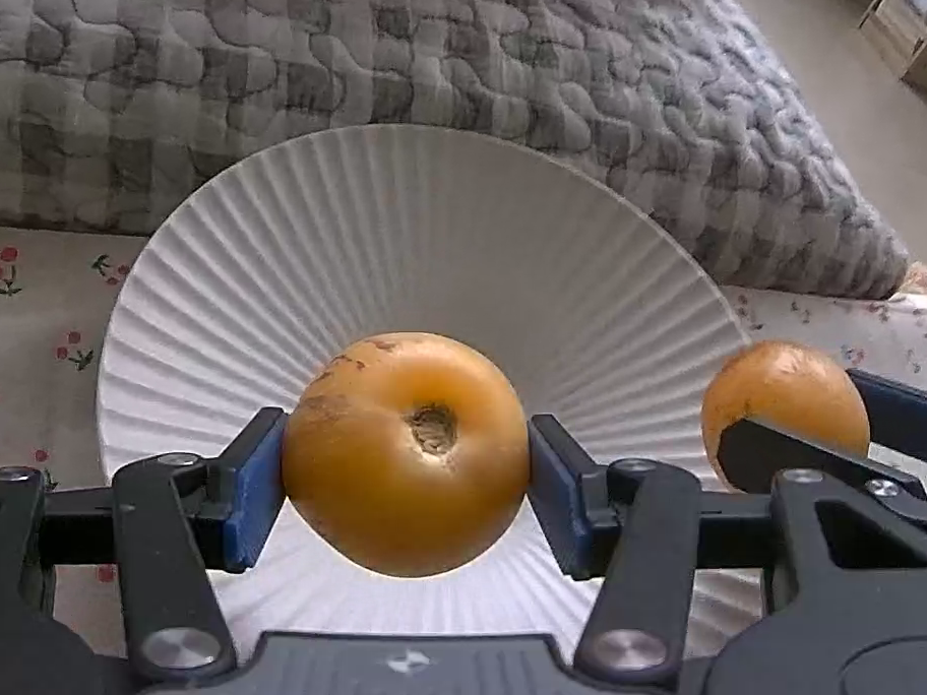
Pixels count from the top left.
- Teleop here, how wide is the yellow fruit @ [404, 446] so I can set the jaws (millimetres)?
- 45 mm
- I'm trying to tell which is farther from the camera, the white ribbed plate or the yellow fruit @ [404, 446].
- the white ribbed plate
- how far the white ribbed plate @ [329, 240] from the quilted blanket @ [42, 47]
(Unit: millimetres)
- 117 mm
